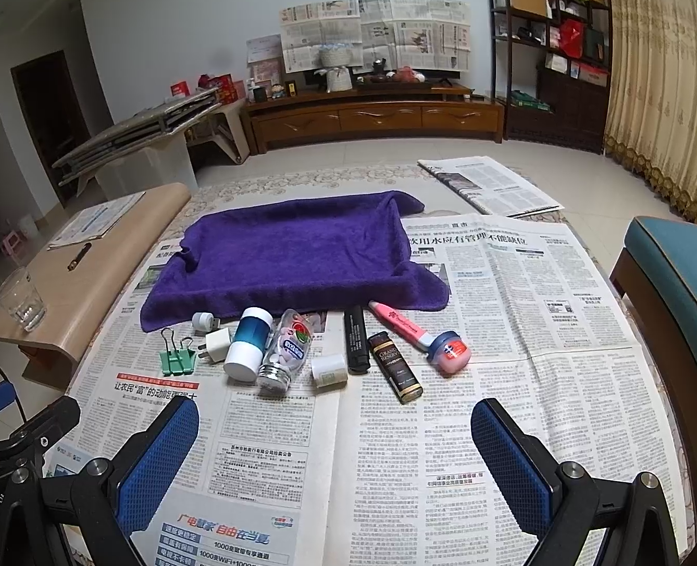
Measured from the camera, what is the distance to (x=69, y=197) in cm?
256.1

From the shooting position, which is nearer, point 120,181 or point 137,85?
point 120,181

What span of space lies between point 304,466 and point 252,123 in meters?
2.288

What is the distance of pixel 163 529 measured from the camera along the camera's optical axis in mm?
188

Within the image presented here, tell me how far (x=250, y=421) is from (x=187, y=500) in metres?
0.102

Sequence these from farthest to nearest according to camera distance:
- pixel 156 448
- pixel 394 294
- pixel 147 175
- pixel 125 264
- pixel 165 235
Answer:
pixel 147 175 > pixel 165 235 > pixel 125 264 > pixel 394 294 > pixel 156 448

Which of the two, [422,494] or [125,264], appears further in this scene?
[125,264]

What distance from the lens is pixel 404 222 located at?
1.637ft

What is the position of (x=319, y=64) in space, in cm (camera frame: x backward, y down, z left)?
(-184.3, -151.7, 17.9)

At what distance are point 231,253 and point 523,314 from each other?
1.374 feet

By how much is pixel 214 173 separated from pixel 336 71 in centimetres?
108.3

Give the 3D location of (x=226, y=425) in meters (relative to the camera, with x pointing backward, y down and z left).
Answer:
(-0.270, 0.136, 0.117)

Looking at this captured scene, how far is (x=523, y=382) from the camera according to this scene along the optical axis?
27.5 centimetres

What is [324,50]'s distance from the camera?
1.729 metres

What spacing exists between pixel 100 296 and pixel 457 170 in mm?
726

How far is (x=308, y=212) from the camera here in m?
0.513

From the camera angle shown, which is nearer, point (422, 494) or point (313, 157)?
point (422, 494)

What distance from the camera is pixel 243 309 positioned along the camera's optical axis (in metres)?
0.367

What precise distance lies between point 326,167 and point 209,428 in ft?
5.689

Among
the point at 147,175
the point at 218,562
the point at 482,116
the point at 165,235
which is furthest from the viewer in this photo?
the point at 482,116

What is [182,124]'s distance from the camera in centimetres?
126.7

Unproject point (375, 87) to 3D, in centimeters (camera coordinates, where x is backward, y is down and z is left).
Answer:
(-184.5, -130.5, -18.9)

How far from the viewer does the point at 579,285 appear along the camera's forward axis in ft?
1.190
